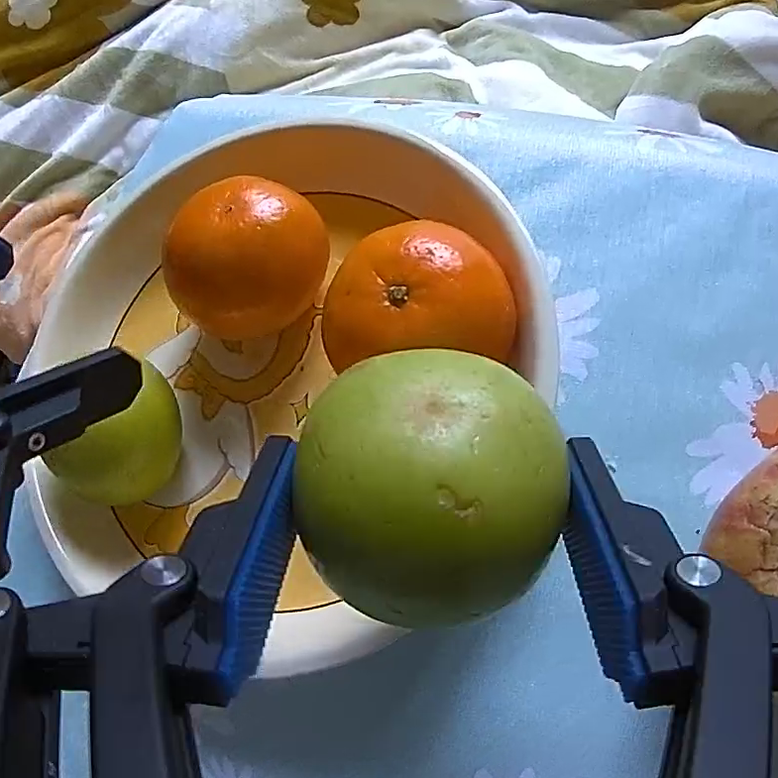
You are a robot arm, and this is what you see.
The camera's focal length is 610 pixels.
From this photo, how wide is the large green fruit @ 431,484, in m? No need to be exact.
0.05 metres
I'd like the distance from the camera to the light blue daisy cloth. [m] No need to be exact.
0.20 metres
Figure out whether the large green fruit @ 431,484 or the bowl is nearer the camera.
the large green fruit
